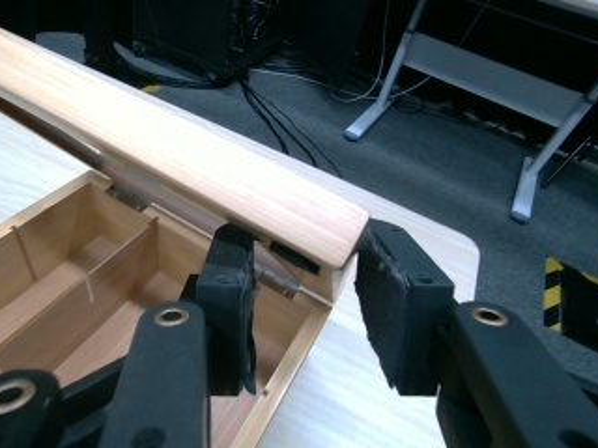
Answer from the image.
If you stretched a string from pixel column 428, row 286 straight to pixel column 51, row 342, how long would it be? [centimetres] 27.1
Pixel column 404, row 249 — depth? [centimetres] 8.6
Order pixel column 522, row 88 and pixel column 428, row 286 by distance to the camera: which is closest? pixel column 428, row 286
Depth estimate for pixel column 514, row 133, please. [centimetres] 223.2
